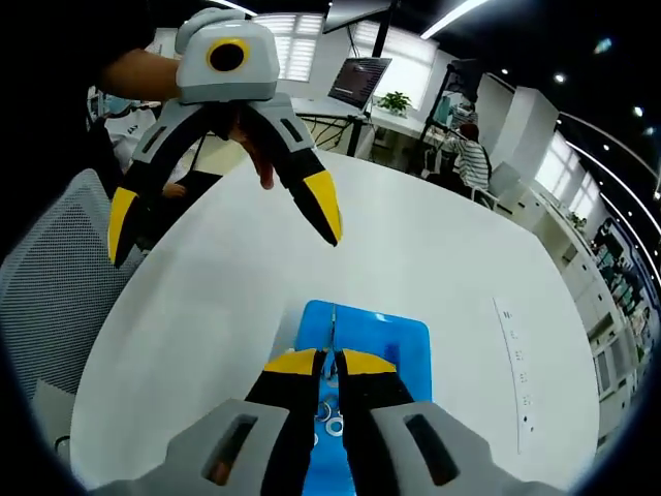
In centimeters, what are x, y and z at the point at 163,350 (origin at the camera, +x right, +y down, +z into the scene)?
(-17.3, 10.1, 15.9)

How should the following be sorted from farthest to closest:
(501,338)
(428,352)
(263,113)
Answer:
(501,338)
(428,352)
(263,113)

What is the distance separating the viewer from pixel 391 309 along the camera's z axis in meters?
0.27

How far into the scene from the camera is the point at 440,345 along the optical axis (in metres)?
0.24

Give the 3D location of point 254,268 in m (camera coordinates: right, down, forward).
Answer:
(-0.098, 0.019, 0.266)

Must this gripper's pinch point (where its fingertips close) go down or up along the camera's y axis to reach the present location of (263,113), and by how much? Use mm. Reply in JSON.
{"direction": "up", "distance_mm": 165}

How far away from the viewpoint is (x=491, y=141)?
2.90 meters

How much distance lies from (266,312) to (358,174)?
1.449ft

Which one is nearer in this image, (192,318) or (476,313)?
(192,318)

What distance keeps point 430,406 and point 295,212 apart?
0.35 meters

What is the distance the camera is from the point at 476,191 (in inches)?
61.11

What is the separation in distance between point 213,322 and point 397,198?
1.481 feet

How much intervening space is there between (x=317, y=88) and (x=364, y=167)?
3.66 meters

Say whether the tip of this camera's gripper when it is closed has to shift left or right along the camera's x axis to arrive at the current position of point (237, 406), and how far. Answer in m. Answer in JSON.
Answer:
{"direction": "left", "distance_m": 0.034}

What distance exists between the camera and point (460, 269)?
35.6 centimetres

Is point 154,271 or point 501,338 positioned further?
point 501,338

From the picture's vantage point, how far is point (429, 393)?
5.65 inches

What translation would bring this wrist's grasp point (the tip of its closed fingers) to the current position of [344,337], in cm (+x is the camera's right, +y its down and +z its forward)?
(0.9, 2.6, 9.0)

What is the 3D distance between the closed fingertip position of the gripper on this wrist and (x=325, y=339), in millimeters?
88

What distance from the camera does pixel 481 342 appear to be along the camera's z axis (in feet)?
0.81

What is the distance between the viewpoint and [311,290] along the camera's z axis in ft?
0.85

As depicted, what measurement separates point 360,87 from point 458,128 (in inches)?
56.13

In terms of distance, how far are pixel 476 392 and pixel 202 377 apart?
31.6 centimetres

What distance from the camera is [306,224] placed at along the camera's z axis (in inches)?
13.67

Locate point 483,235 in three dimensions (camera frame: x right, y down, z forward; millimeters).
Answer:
(410, -49, 485)

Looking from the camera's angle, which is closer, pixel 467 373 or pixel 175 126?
pixel 175 126

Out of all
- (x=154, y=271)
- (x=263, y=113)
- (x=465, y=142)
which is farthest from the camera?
(x=465, y=142)
